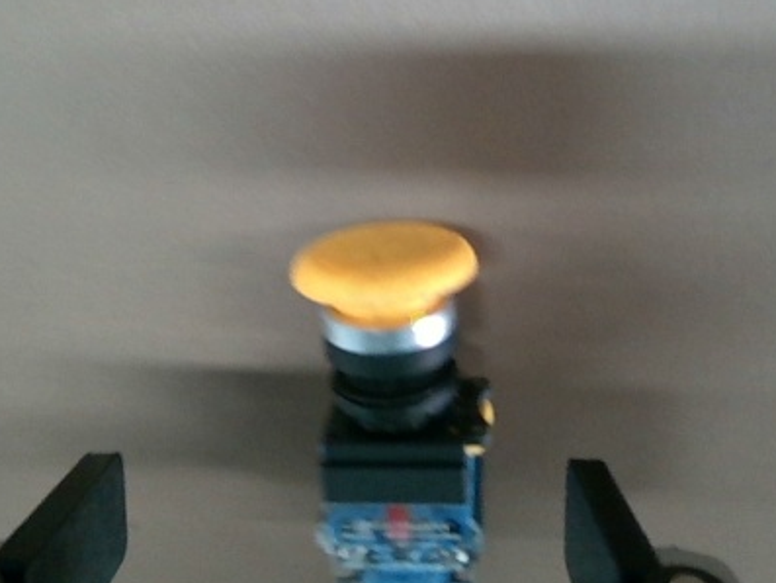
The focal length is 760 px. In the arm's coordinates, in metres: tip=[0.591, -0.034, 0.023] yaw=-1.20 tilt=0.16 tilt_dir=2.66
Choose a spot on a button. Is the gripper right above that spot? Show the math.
Button: pixel (391, 407)
Going straight down, the gripper lands at: (352, 476)
Error right in the picture ≈ 0.008 m
Error up in the picture ≈ 0.015 m
Picture right, in the arm's axes = (cos(yaw), sin(yaw)) = (cos(-1.20), sin(-1.20)) = (0.362, -0.932)
Picture up, in the arm's axes = (-sin(yaw), cos(yaw)) = (0.932, 0.362)
Move = error right * picture right + error up * picture up = 0.008 * (0.362, -0.932) + 0.015 * (0.932, 0.362) = (0.017, -0.002) m
Target = tip + move = (0.591, -0.034) + (0.017, -0.002) = (0.608, -0.036) m
Length of the move = sqrt(0.017^2 + (-0.002)^2) = 0.017 m
Lined up (within 0.02 m)? 0.017 < 0.02, so yes
